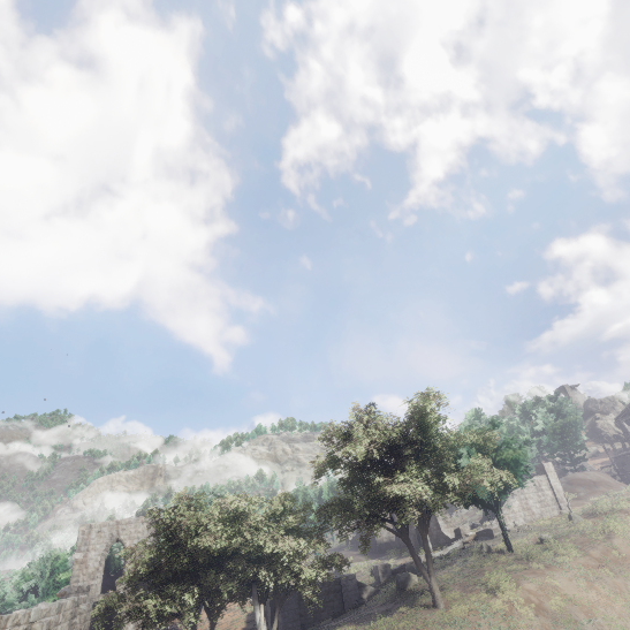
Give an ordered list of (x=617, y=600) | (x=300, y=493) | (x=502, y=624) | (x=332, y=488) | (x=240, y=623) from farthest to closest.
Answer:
(x=332, y=488), (x=300, y=493), (x=240, y=623), (x=617, y=600), (x=502, y=624)

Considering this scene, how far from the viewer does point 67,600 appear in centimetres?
1678

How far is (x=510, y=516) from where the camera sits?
34.4 meters

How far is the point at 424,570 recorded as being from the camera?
68.5 ft

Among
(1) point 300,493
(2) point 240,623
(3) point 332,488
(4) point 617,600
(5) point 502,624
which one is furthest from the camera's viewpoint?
(3) point 332,488

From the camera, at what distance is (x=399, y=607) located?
70.2 feet

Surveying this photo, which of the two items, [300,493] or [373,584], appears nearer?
[373,584]

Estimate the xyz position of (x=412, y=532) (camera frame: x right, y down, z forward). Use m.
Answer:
(12.56, 28.09, 45.28)

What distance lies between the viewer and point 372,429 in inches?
905

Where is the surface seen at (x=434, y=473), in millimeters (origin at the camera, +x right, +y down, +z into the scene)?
(7614, 10260, 22503)

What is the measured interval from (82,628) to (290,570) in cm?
1047

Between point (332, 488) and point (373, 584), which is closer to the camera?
point (373, 584)

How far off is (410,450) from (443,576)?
9.76 meters

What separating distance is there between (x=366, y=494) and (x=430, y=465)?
5.12 meters

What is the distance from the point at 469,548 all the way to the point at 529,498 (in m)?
8.90

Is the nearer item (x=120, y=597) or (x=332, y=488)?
(x=120, y=597)

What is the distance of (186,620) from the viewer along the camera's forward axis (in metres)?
19.6

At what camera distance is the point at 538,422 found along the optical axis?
70306mm

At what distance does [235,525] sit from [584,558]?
22561 millimetres

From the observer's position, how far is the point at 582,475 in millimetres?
44322

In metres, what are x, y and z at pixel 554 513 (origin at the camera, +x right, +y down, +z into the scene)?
(24.65, 20.71, 35.83)

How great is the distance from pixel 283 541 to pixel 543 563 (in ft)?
56.6

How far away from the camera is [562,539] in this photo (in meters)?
24.7
